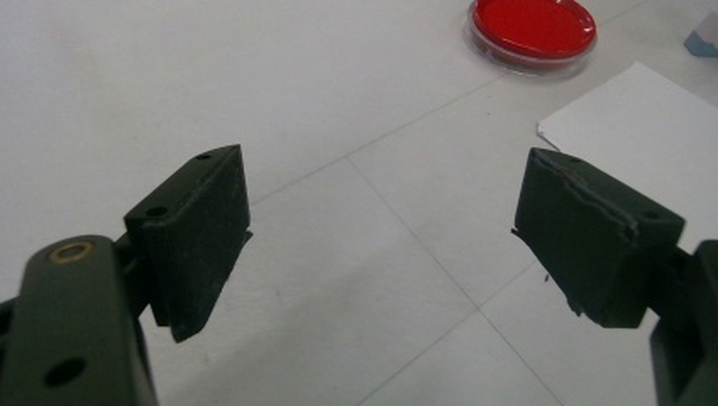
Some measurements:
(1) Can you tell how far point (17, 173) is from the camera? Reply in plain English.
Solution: 6.6 in from the camera.
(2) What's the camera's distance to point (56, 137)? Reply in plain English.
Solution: Depth: 7.1 in.
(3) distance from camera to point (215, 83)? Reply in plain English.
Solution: 8.2 in from the camera.
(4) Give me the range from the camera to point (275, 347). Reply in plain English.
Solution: The camera is 5.2 in from point (275, 347).
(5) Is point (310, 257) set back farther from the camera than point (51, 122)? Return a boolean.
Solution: False
